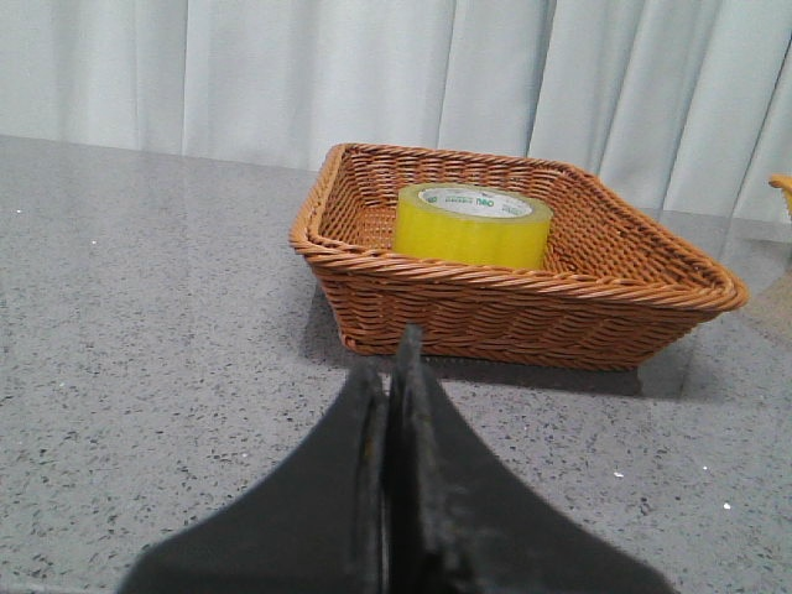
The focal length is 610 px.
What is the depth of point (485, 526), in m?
0.066
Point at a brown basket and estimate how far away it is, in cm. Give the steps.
Pixel: (520, 316)
Endpoints: (291, 244), (732, 273)
Size in pixels = sqrt((732 - 291)**2 + (273 - 244)**2) = 442 px
Physical size ~ 23.9 cm
Depth = focal length * physical size / size in pixels = 610 * 23.9 / 442 = 33.0 cm
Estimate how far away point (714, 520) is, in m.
0.246
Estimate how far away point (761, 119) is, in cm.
76.2
